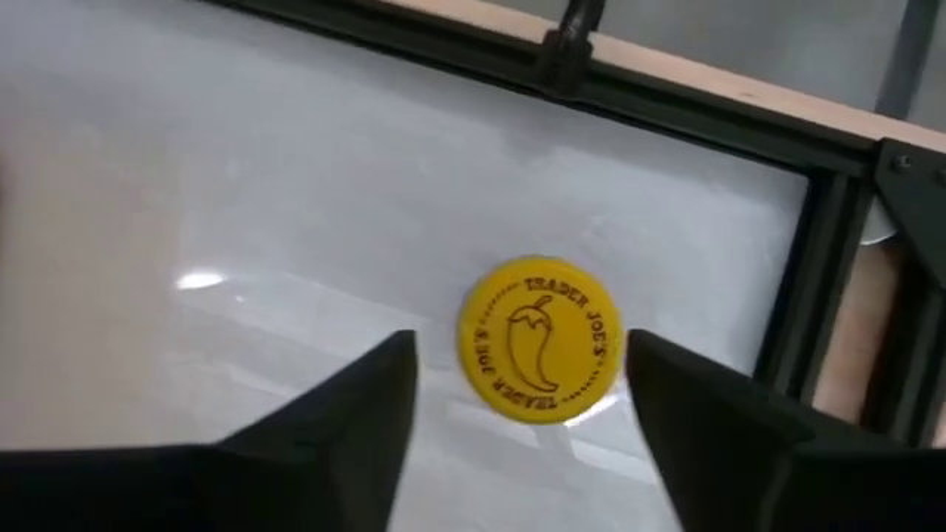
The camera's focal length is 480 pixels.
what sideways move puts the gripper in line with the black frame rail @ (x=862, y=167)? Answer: right: 0.179 m
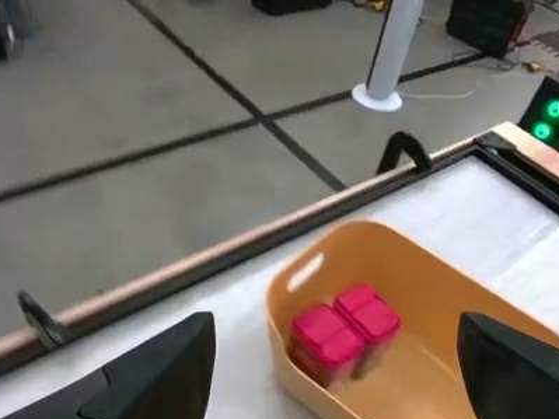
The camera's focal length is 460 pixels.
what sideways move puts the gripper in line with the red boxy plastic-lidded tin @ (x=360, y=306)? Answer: right: 0.050 m
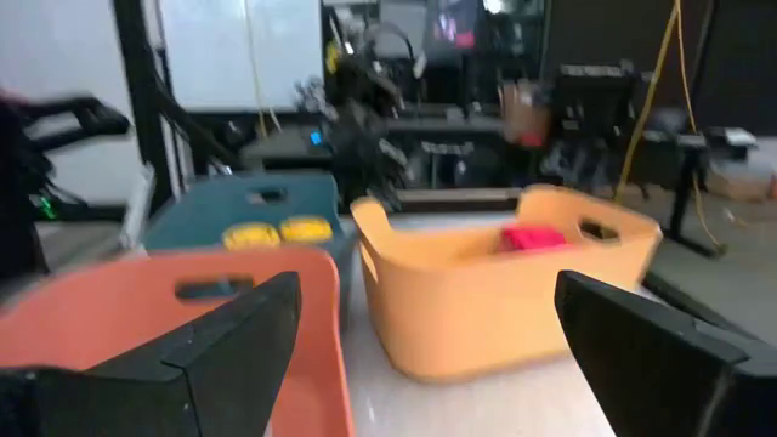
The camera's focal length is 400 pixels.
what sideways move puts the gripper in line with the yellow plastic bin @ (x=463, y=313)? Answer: right: 0.043 m
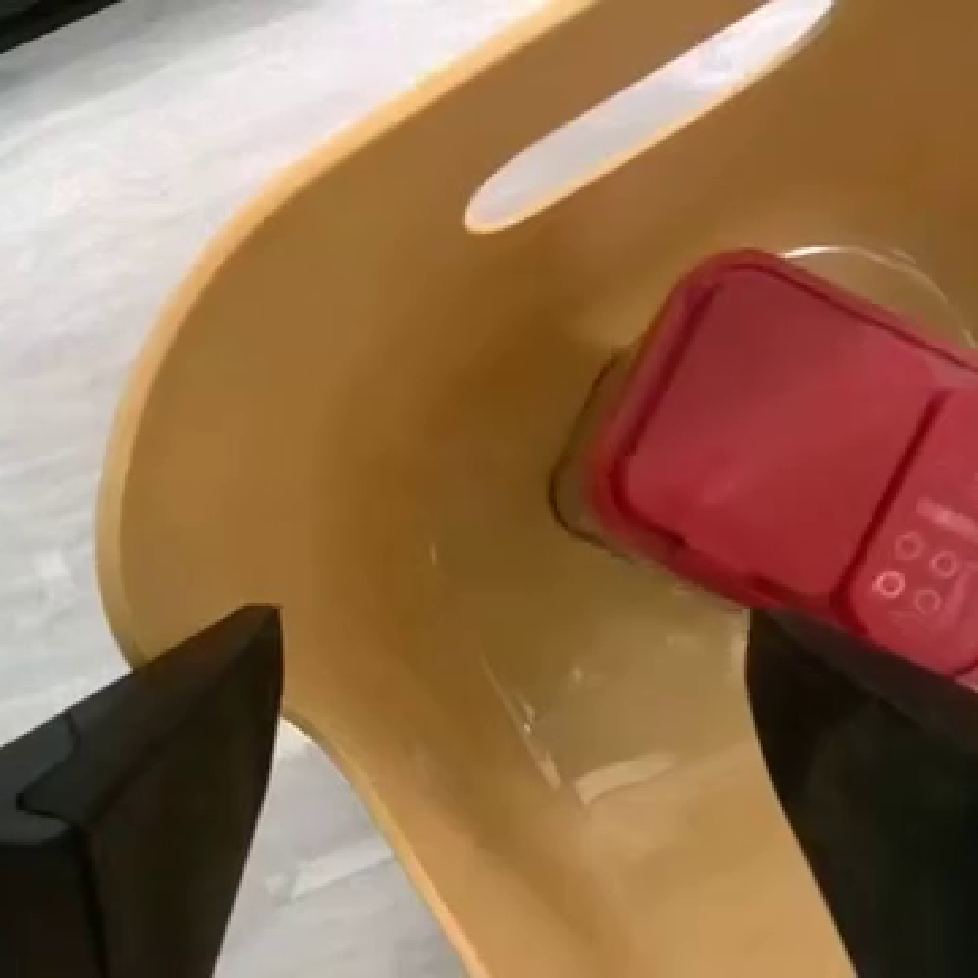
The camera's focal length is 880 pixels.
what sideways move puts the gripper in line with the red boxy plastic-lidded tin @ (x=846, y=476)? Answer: right: 0.047 m
